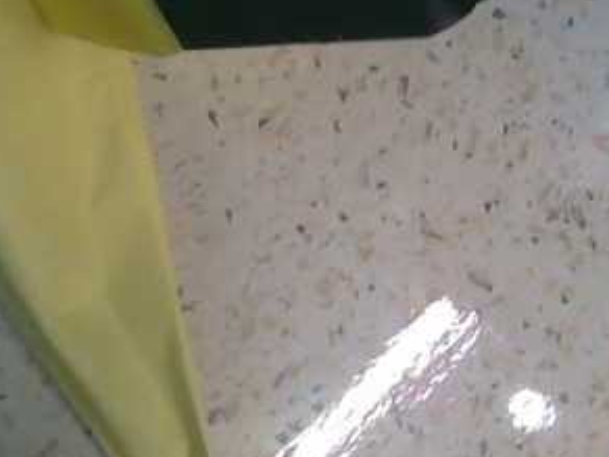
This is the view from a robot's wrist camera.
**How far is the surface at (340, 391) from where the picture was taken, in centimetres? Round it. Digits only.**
15

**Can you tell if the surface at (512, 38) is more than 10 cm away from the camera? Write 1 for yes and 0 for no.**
1

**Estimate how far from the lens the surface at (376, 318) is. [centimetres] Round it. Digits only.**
15

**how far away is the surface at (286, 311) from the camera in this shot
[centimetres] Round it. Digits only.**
14

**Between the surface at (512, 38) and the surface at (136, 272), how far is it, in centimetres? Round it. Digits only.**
9

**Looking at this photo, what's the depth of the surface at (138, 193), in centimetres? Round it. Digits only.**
14

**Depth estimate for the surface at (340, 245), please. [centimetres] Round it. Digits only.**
15

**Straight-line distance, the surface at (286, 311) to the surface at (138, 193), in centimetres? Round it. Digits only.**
3

